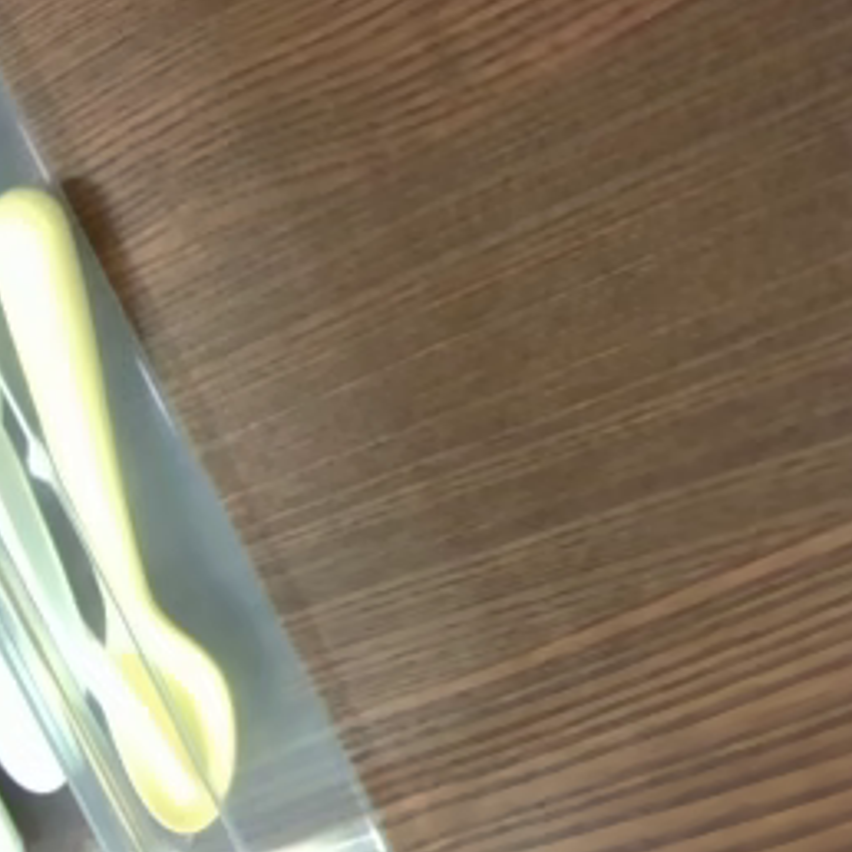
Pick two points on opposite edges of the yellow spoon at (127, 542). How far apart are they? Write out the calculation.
Real size: about 15.6 cm
Edges: (29, 189), (205, 822)
Size in pixels = sqrt((205 - 29)^2 + (822 - 189)^2) = 657 px
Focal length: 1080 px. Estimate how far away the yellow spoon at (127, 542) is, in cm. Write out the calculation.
Depth = focal length * real size / size in pixels = 1080 * 15.6 / 657 = 25.6 cm
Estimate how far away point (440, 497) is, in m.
0.253
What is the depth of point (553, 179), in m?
0.239
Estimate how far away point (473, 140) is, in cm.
24.1
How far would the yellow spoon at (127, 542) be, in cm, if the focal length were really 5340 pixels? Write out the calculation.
Depth = focal length * real size / size in pixels = 5340 * 15.6 / 657 = 126.8 cm
